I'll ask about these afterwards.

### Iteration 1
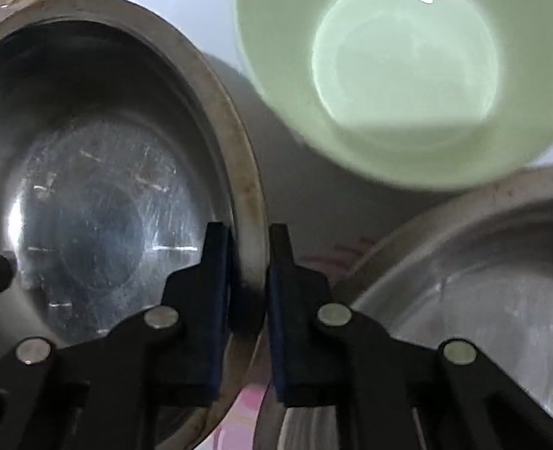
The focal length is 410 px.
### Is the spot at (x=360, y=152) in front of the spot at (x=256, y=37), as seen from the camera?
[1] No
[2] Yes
1

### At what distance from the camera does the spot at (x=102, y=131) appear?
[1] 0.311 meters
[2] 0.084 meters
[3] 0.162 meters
3

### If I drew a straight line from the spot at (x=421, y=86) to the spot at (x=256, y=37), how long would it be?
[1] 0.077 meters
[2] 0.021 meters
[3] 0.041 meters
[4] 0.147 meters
1


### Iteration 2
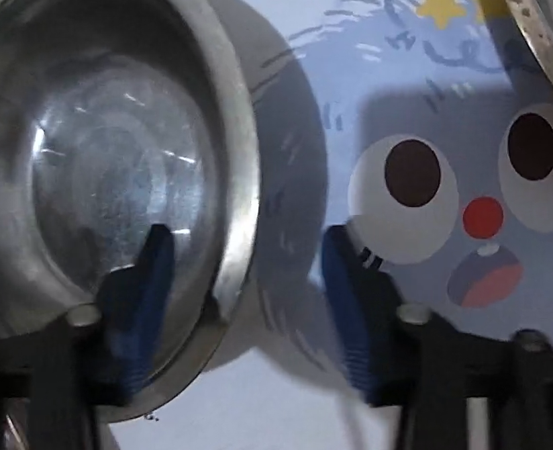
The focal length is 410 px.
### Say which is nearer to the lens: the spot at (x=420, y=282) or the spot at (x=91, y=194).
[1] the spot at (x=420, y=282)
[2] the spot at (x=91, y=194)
1

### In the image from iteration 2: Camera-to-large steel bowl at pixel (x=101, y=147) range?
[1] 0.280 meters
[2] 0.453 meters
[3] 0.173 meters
3

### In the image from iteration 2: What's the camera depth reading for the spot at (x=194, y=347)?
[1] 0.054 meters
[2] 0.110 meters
2


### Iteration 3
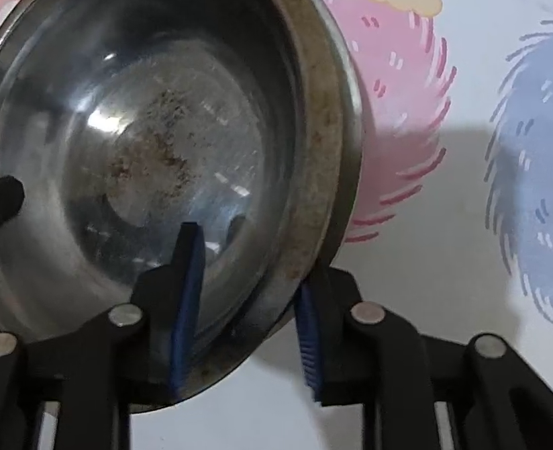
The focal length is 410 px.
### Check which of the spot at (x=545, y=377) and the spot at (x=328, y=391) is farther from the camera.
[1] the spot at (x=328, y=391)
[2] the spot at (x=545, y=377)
2

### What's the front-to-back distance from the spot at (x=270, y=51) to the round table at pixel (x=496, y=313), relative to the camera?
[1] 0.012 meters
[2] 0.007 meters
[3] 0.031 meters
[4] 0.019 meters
3

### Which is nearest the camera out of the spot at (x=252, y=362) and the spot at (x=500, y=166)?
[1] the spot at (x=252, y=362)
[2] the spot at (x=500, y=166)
2


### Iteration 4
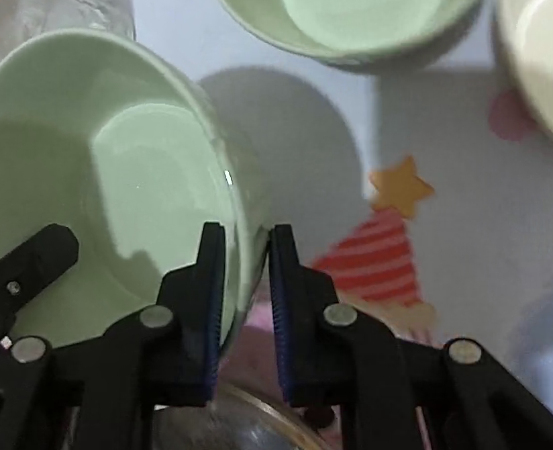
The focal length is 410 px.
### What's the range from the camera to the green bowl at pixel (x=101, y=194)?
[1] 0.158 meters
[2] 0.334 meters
1


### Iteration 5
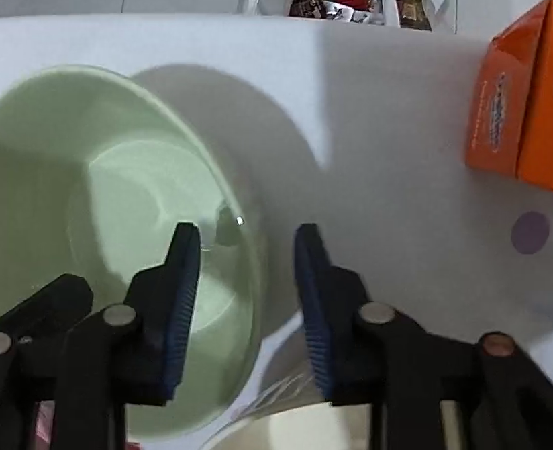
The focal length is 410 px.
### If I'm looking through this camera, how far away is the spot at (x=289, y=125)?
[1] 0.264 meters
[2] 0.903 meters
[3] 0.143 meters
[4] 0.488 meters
3

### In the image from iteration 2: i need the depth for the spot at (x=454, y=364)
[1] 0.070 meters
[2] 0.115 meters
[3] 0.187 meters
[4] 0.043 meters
1

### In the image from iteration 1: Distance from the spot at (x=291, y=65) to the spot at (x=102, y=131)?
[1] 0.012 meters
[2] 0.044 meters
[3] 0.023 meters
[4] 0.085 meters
4

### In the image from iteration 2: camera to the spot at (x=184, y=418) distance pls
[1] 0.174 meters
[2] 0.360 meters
1

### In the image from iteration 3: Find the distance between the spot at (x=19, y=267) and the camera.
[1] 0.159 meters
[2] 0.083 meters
1

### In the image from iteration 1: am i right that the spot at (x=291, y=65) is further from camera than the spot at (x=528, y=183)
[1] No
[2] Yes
2

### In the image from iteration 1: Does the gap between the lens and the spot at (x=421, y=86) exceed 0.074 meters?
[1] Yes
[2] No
1

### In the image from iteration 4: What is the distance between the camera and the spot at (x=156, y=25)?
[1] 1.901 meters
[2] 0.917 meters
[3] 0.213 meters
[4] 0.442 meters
3

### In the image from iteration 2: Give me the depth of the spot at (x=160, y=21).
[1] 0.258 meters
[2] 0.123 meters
2

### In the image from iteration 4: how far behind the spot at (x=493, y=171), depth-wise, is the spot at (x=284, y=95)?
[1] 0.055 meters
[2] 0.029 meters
2

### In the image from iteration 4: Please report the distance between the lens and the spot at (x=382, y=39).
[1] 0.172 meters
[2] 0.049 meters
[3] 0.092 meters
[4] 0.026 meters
1

